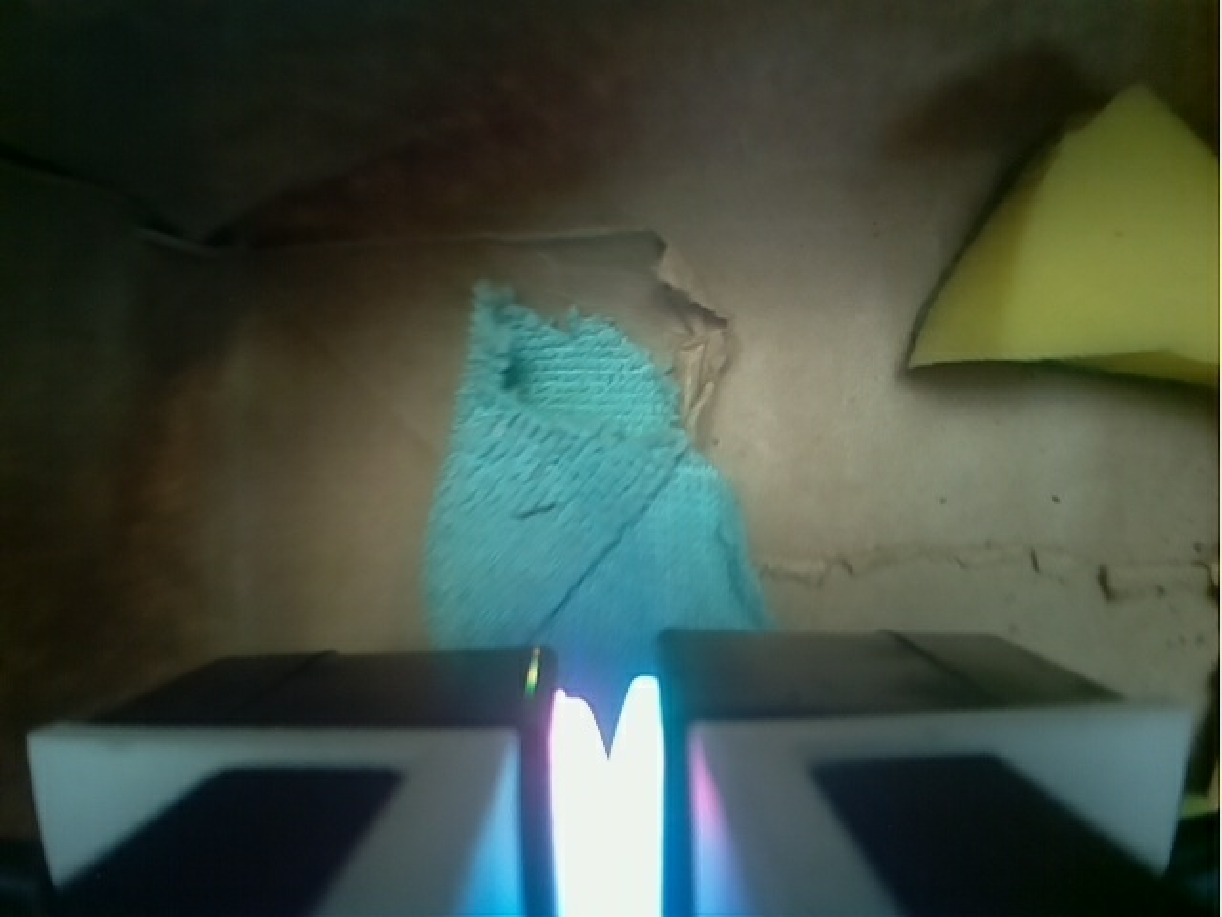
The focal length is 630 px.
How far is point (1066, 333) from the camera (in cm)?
8.5
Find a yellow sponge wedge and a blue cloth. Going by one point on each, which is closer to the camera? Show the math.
Yellow sponge wedge: pixel (1089, 268), depth ≈ 8.3 cm
Blue cloth: pixel (587, 533), depth ≈ 11.4 cm
Depths: 8.3 < 11.4
Closer to the camera: yellow sponge wedge
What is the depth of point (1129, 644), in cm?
11.0
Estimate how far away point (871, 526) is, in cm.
11.5
